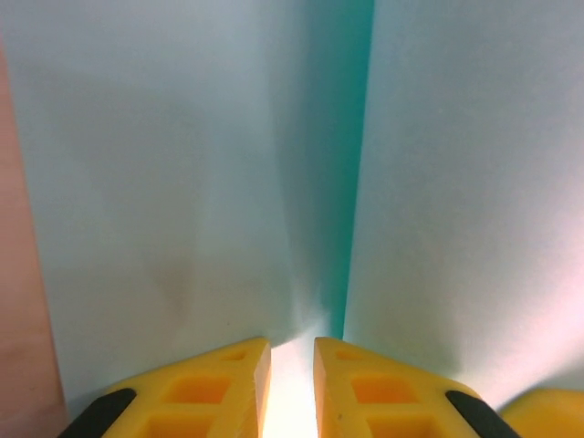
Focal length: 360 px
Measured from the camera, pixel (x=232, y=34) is 6 cm away.
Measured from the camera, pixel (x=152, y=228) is 6 cm away.
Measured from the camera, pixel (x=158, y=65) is 5 cm away.
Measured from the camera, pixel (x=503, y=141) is 6 cm away.
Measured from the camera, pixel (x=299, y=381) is 11 cm away.
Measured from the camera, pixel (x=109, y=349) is 6 cm away.
